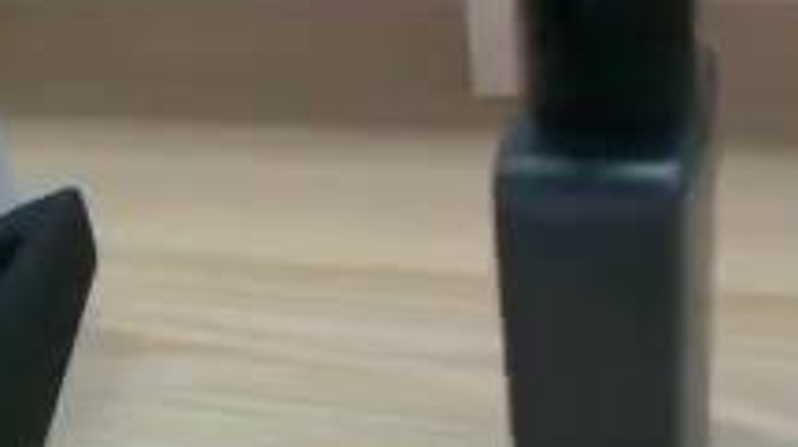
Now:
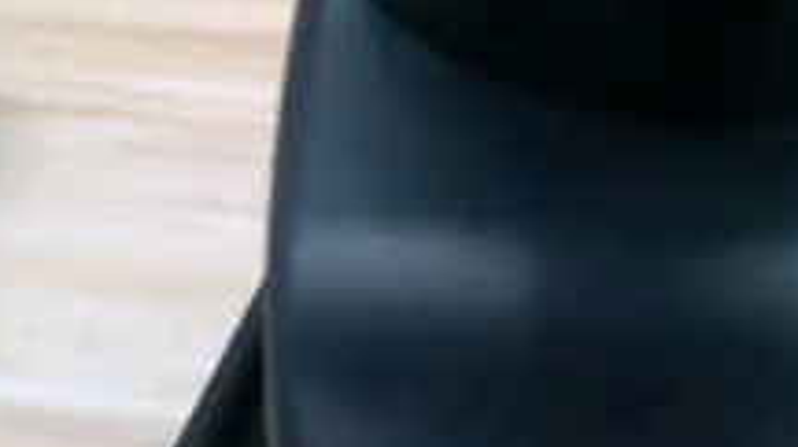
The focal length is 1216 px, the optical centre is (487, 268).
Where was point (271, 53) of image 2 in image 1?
[392, 290]
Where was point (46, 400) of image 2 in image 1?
out of view
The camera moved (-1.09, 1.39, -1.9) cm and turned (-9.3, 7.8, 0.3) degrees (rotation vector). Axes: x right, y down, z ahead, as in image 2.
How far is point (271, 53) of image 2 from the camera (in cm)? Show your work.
Match in image 1: (392, 290)
Lens distortion: small
Corrected for the turn = (392, 290) rotated by (9.3, -7.8, -0.3) degrees = (220, 90)
Shift in x = 220 - 271 = -51 px
Pixels from centre = 220 - 487 = -267 px
Depth = (focal length * move right - pixels from centre * move ahead) / shift = (1216 * (-1.09) - (-267) * (-1.9)) / (-51) = (-1325.44 - 507.3) / (-51) = -1832.74 / (-51) = 35.9 cm
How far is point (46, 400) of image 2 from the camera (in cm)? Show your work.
Match in image 1: out of view, so can't triangulate
Depth by eye ≈ 26.6 cm
